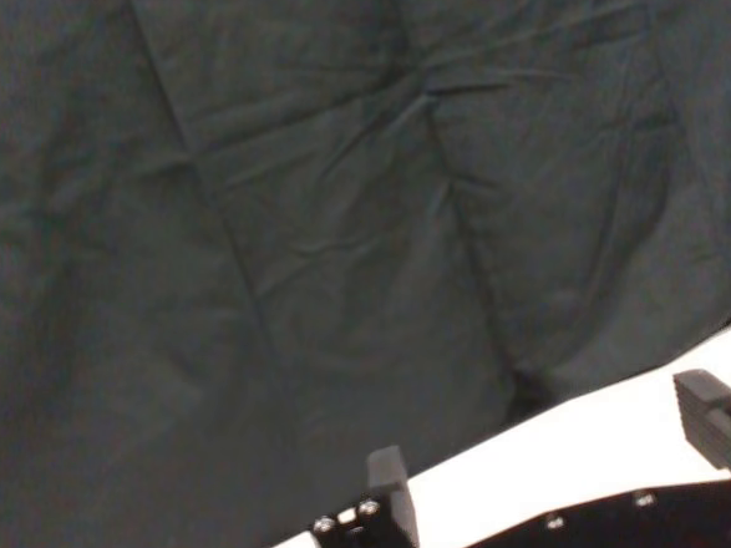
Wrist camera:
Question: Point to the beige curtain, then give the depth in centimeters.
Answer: No beige curtain in view, so I can't say.

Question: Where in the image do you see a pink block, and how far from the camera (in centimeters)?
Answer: I'd need a view that shows the pink block, and this one doesn't.

